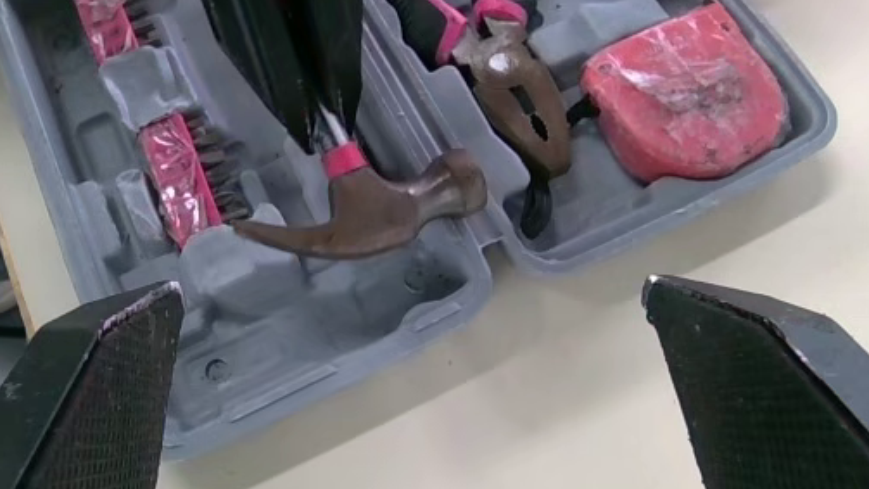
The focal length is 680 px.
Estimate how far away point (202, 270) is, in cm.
21.7
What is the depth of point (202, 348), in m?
0.217
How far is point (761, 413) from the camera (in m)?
0.074
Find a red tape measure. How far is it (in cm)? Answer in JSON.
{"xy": [683, 92], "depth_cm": 22.2}
